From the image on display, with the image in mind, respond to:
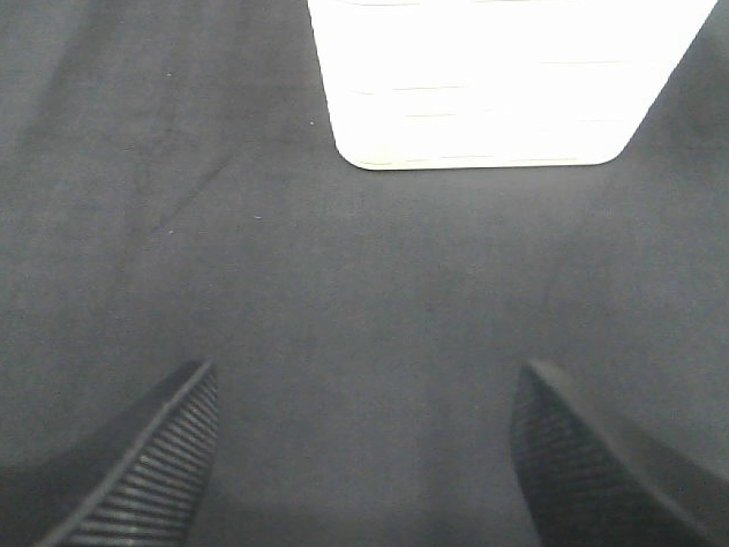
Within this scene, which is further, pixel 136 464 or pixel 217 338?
pixel 217 338

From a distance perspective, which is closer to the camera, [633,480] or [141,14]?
[633,480]

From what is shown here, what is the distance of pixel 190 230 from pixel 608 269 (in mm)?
281

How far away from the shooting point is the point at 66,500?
0.228ft

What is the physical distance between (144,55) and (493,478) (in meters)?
0.43

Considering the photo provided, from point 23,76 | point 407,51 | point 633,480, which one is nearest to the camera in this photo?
point 633,480

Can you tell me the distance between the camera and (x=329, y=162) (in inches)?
16.93

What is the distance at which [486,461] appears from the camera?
31.8 cm

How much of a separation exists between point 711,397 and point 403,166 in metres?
0.24

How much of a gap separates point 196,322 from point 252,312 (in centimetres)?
3.5

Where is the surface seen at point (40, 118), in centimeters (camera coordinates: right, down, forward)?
(-25.6, -12.3, 45.7)

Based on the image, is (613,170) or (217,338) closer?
(217,338)

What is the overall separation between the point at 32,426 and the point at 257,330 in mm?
134

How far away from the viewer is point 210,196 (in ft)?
1.36

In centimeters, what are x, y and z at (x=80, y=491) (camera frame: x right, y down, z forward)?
(-3.5, 2.6, 7.2)

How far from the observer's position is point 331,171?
425 mm

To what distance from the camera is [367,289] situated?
0.37 m

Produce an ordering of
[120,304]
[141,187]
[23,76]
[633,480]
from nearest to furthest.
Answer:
1. [633,480]
2. [120,304]
3. [141,187]
4. [23,76]

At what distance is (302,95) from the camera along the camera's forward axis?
1.534 feet

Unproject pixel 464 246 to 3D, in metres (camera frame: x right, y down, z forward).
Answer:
(0.067, -0.018, 0.389)

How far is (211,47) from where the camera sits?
499mm

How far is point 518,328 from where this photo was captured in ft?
1.17

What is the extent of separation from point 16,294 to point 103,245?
0.06 m
